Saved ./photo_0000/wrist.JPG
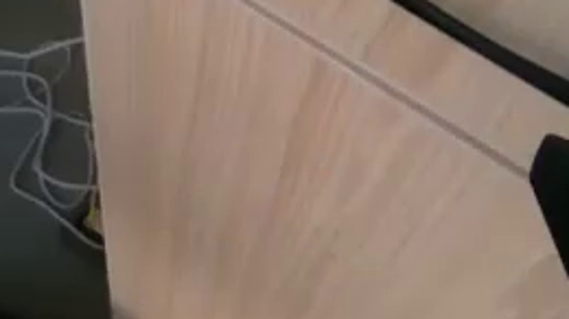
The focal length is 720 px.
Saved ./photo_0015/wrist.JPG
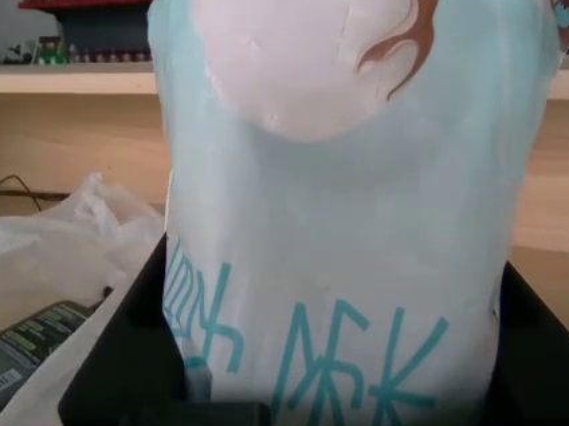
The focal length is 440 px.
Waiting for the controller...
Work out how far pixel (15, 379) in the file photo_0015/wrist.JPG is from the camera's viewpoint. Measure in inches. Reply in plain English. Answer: Depth: 10.4 inches.
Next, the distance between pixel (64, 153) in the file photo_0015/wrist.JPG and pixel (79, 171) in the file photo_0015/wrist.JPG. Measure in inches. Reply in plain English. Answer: Best guess: 1.3 inches.
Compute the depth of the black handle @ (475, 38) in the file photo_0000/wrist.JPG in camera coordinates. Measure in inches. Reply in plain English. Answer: 11.3 inches from the camera.
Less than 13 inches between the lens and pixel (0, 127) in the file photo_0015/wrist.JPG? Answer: no
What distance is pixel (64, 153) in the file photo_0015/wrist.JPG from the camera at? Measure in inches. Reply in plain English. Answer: 24.4 inches or so.
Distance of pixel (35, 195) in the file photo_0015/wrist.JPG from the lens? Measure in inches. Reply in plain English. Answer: Approximately 26.6 inches.
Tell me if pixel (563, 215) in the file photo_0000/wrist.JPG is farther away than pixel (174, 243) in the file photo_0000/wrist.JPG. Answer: no
